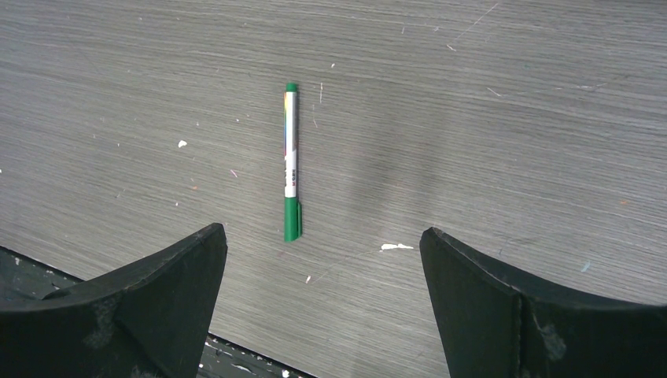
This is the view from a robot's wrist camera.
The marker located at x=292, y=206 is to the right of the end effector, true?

no

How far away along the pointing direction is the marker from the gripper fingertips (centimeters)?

10.7

